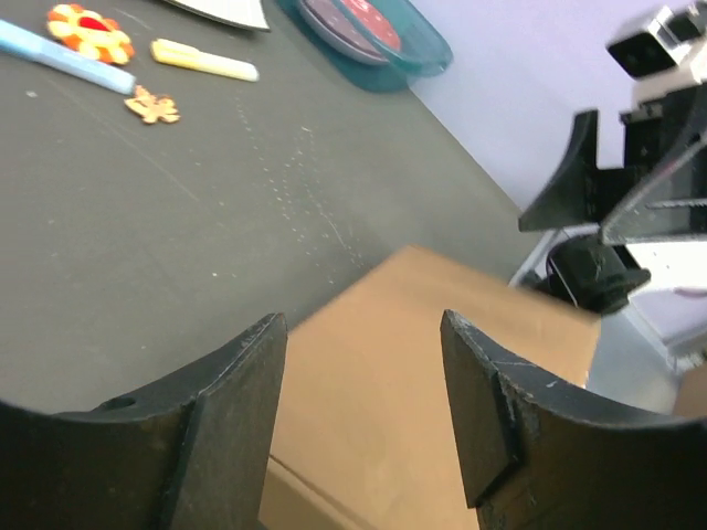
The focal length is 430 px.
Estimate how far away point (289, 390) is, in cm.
24.2
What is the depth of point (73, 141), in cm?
34.5
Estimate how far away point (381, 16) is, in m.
0.79
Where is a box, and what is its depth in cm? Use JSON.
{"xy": [365, 452], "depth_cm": 21.7}
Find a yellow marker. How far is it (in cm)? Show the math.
Location: (168, 52)
Opposite edges: (151, 48), (258, 75)
Span in pixels = √((258 − 151)² + (75 − 48)²) = 110 px
True span ≈ 12.0 cm
Depth = focal length × true span ÷ span in pixels = 430 × 12.0 ÷ 110 = 46.9 cm
